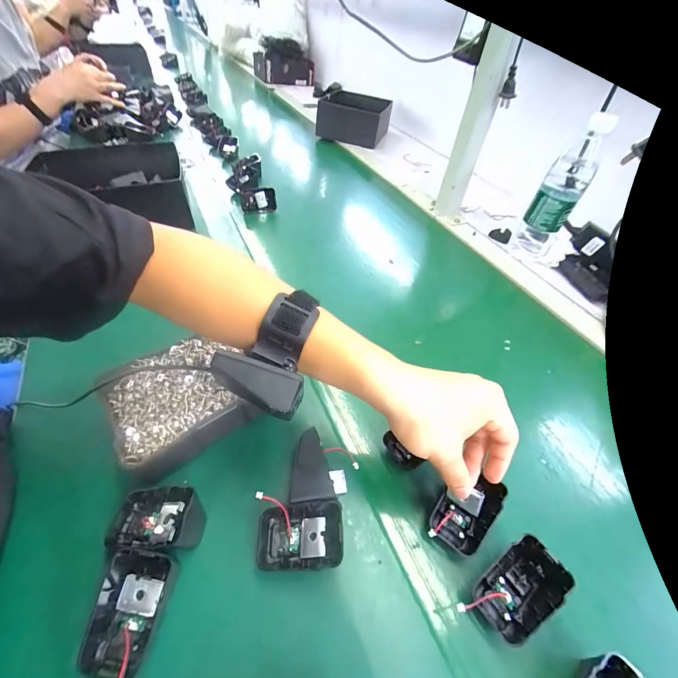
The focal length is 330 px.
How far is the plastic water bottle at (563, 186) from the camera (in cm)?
55.0
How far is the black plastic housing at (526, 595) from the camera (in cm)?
25.5
